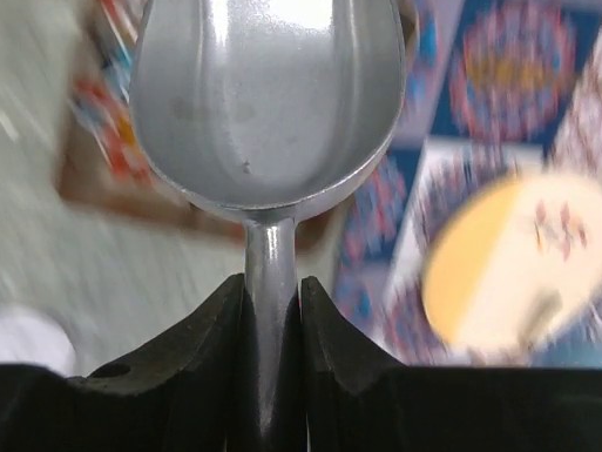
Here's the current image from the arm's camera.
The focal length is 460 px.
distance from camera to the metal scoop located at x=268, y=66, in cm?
Around 16 centimeters.
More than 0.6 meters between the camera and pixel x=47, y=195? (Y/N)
N.
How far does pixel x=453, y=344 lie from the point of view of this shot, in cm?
That's 47 centimeters.
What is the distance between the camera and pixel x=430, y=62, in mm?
I'd say 344 millimeters.
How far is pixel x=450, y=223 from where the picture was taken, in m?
Maybe 0.42 meters.
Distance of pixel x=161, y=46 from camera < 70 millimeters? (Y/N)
N.
